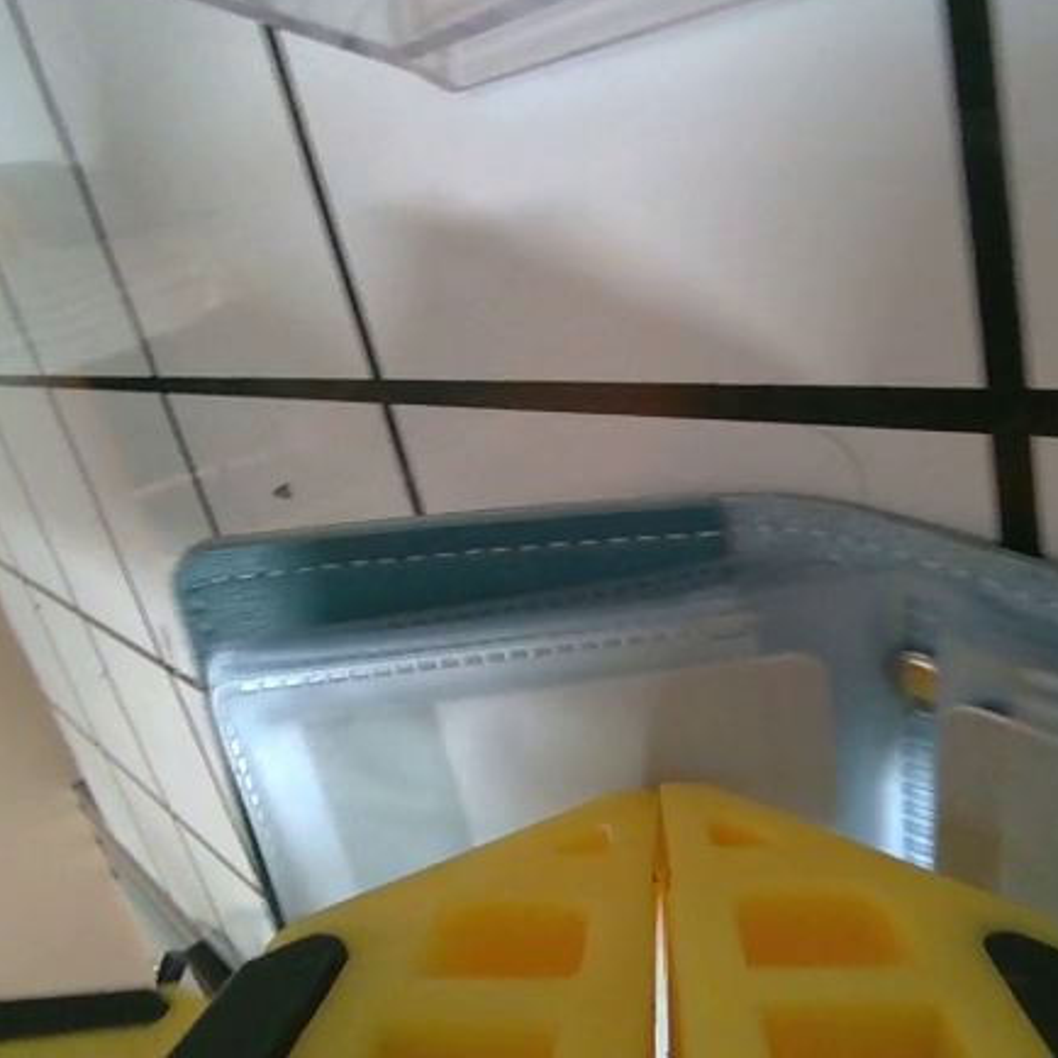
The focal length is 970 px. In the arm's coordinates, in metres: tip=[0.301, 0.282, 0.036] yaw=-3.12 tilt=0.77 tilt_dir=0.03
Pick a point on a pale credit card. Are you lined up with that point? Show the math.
Pale credit card: at (800, 717)
Going straight down, the gripper lands at: (810, 714)
Gap right in the image ≈ 0.009 m
Gap up in the image ≈ 0.015 m
Image right, in the arm's axes = (cos(yaw), sin(yaw)) = (cos(-3.12), sin(-3.12)) = (-1.000, -0.022)
Image up, in the arm's axes = (-sin(yaw), cos(yaw)) = (0.022, -1.000)
Move = gap right · image right + gap up · image up = 0.009 · (-1.000, -0.022) + 0.015 · (0.022, -1.000) = (-0.009, -0.015) m
New position = tip + move = (0.301, 0.282) + (-0.009, -0.015) = (0.292, 0.267) m
Distance to move = √((-0.009)² + (-0.015)²) = 0.017 m
Lined up (within 0.02 m)? 0.017 < 0.02, so yes
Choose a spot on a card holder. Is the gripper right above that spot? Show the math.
Card holder: at (471, 559)
Going straight down, the gripper lands at: (810, 714)
Gap right in the image ≈ -0.017 m
Gap up in the image ≈ 0.027 m
Image right, in the arm's axes = (cos(yaw), sin(yaw)) = (cos(-3.12), sin(-3.12)) = (-1.000, -0.022)
Image up, in the arm's axes = (-sin(yaw), cos(yaw)) = (0.022, -1.000)
Move = gap right · image right + gap up · image up = -0.017 · (-1.000, -0.022) + 0.027 · (0.022, -1.000) = (0.018, -0.027) m
New position = tip + move = (0.301, 0.282) + (0.018, -0.027) = (0.319, 0.255) m
Distance to move = √(0.018² + (-0.027)²) = 0.032 m
Lined up (within 0.02 m)? 0.032 ≥ 0.02, so no
